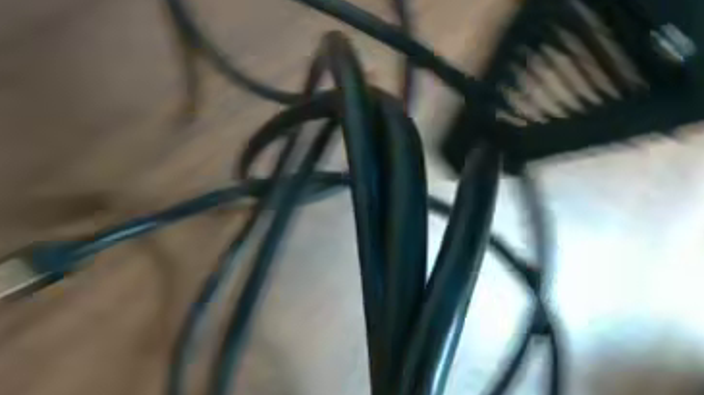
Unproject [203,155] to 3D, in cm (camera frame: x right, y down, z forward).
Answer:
(-6.2, -1.8, 27.0)

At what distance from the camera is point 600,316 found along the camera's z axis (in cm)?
35.5

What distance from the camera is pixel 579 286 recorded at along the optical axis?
35.4 centimetres

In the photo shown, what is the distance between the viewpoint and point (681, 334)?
0.39 meters

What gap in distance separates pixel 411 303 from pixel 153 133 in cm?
20.7

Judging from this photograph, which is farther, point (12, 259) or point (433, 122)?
point (433, 122)

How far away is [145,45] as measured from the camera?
10.70 inches

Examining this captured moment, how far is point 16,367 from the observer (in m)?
0.22

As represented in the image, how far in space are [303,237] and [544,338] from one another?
0.15 metres

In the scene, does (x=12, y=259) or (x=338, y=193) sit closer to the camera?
(x=12, y=259)

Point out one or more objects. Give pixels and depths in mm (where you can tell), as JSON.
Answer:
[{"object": "strands", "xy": [402, 257]}, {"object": "silver plug", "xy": [14, 274], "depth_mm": 224}]

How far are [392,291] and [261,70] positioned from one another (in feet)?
0.76

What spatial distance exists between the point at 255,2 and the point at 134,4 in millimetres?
56

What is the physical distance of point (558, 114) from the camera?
0.15 meters

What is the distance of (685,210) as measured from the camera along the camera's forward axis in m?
0.42

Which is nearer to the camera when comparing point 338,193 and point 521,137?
point 521,137

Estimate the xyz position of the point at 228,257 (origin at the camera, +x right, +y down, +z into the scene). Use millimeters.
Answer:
(-50, 25, 263)

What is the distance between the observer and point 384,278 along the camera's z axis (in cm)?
8.1
